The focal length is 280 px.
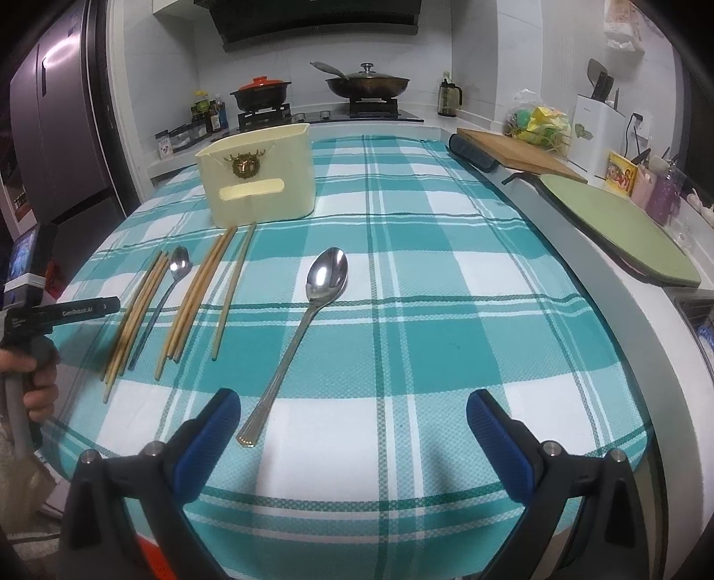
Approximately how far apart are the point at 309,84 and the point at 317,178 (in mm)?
959

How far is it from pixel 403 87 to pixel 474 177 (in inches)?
23.61

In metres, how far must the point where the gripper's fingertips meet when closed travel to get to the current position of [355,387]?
0.067

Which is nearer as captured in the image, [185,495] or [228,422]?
[185,495]

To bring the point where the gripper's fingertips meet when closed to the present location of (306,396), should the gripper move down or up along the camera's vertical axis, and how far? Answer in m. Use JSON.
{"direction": "down", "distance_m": 0.027}

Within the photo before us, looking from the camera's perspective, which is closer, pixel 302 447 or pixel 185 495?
pixel 185 495

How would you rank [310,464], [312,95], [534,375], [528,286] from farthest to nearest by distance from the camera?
1. [312,95]
2. [528,286]
3. [534,375]
4. [310,464]

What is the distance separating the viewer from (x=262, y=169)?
0.313 metres

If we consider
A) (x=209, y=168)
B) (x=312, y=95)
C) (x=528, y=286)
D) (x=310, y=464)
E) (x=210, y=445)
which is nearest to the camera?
(x=210, y=445)

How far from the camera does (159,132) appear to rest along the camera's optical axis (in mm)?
653

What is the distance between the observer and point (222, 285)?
280 millimetres

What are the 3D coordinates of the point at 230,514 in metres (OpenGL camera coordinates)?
(-0.076, -0.129, -0.123)

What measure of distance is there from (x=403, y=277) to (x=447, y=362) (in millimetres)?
105

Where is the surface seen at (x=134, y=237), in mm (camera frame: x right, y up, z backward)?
(-431, 141, -402)

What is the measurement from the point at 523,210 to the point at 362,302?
12.58 inches

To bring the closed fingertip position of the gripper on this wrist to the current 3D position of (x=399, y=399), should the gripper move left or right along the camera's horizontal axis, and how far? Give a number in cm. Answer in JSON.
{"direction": "right", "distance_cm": 3.2}

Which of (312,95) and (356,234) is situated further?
(312,95)

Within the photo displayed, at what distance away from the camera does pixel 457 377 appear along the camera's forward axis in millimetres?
193

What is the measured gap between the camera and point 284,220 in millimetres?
375

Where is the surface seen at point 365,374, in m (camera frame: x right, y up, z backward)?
(0.010, -0.049, -0.200)

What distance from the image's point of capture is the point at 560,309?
0.757 ft

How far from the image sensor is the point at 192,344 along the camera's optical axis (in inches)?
8.79

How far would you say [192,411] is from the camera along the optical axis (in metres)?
0.177

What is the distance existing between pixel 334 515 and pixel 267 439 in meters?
0.068

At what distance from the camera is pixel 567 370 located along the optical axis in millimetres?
181

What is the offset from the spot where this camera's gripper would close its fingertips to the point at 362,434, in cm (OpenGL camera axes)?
(0.5, -4.6, -3.8)

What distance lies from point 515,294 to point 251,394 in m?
0.266
